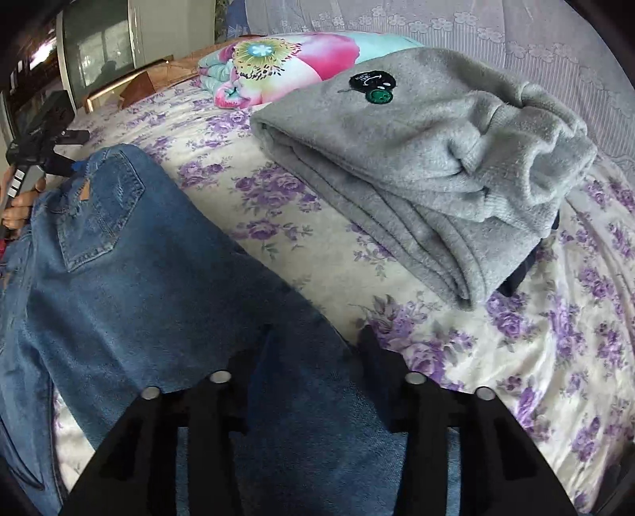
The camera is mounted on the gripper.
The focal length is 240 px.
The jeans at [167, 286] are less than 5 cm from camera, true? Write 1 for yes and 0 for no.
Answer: 0
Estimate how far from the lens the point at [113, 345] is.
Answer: 9.8 cm.
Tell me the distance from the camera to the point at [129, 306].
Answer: 11.1 cm.
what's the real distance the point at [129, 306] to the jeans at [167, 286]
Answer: 2.9 cm.
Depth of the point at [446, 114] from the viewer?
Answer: 10.7 cm.
